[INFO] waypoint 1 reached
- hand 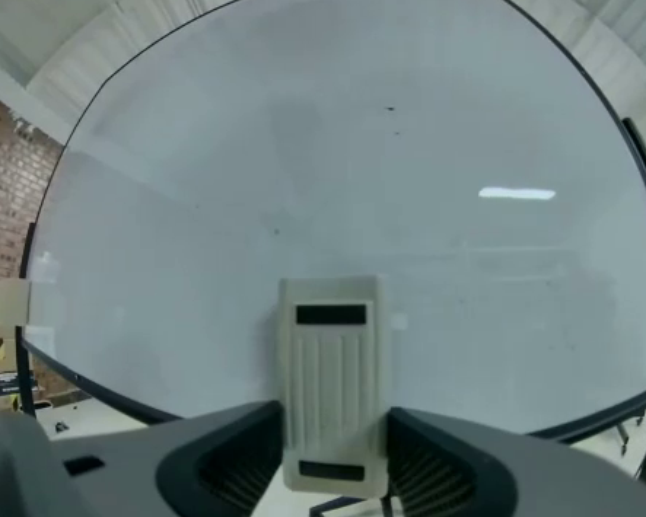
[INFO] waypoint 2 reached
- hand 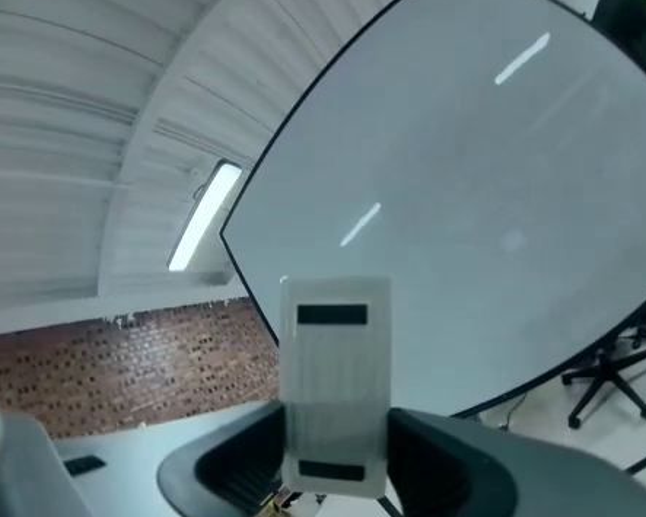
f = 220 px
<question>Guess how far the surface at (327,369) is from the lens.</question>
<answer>84 millimetres</answer>
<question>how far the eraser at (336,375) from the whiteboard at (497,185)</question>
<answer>442 millimetres</answer>
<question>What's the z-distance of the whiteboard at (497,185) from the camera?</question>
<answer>333 millimetres</answer>
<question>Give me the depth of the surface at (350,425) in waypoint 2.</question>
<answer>77 millimetres</answer>
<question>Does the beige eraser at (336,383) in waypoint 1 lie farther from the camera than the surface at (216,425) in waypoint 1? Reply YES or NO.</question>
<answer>YES</answer>
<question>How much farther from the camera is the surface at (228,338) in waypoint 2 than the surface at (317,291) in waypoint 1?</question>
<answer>2450 millimetres</answer>
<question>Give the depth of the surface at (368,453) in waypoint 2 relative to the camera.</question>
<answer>73 millimetres</answer>
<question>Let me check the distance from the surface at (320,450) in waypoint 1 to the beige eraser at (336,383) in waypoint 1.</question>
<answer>35 millimetres</answer>
